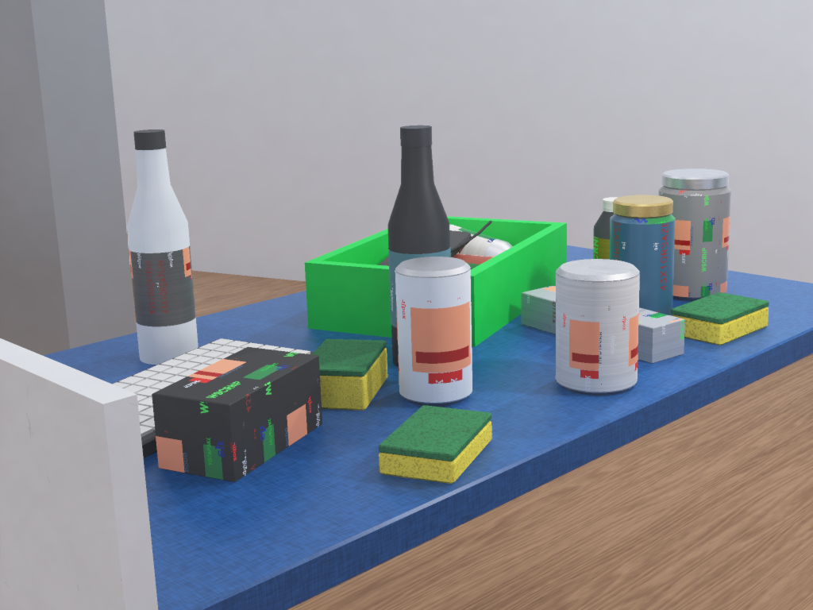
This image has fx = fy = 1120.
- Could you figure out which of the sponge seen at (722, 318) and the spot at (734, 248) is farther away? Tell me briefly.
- The spot at (734, 248) is deeper.
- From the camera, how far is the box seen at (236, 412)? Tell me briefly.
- It's 0.828 m away.
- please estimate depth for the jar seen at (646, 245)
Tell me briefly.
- Depth: 1.143 m.
